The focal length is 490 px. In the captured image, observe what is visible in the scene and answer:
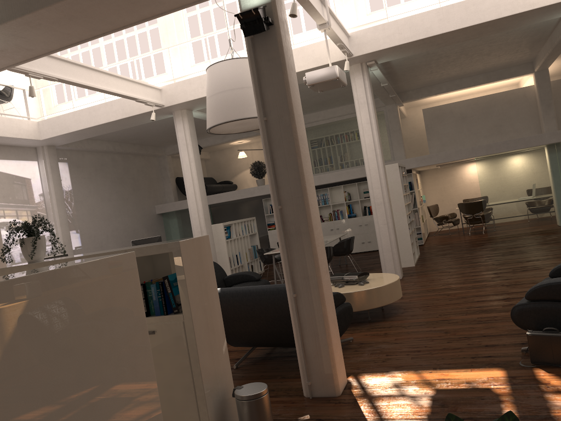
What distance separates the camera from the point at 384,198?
11.1 metres

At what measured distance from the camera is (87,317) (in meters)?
3.11

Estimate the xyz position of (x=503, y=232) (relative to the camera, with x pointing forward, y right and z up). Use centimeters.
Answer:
(1567, 718, -70)

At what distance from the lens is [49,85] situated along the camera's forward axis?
43.5 feet

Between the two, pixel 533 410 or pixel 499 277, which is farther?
pixel 499 277

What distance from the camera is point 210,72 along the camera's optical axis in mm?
8577

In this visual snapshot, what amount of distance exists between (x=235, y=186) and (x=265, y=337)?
17.2 m

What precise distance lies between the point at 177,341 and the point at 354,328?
3991mm

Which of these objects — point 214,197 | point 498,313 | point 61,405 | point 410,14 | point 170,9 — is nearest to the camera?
point 61,405

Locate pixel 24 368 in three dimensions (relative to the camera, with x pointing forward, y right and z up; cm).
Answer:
(263, -138, -85)

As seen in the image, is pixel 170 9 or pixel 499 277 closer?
pixel 170 9

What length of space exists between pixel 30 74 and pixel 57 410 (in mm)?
7093

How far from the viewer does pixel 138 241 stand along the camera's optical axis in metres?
14.4

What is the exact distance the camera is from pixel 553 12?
9686 mm

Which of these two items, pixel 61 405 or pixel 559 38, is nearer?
pixel 61 405

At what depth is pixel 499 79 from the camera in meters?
15.9

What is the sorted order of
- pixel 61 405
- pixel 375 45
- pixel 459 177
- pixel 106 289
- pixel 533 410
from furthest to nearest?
pixel 459 177
pixel 375 45
pixel 533 410
pixel 106 289
pixel 61 405

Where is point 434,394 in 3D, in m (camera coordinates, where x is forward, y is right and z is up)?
(4.77, 1.51, -1.81)

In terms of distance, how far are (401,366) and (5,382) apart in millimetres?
4340

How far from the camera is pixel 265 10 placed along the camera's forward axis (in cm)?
510

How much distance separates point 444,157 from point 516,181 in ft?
7.80

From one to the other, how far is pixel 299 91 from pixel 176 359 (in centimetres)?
1110

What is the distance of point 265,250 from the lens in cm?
1397
